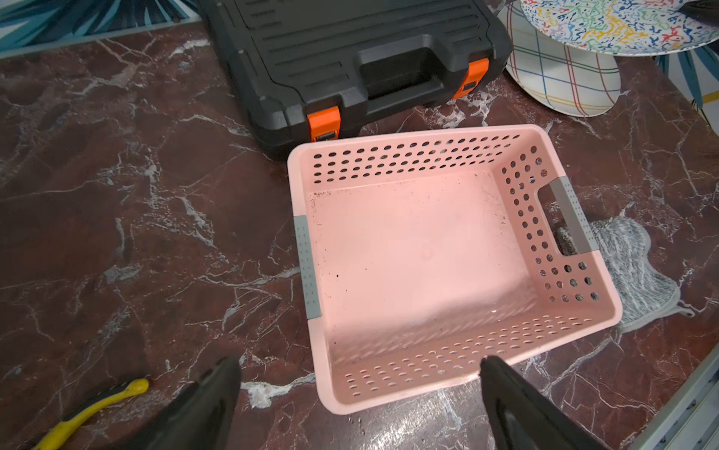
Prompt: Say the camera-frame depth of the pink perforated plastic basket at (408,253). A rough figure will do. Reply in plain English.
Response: Maybe 31 cm.

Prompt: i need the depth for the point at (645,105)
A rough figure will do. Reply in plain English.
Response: Roughly 48 cm.

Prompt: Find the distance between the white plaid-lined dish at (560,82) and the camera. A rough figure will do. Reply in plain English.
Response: Approximately 45 cm.

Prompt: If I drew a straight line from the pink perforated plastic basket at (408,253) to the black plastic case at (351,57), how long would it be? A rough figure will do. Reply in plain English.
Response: About 22 cm.

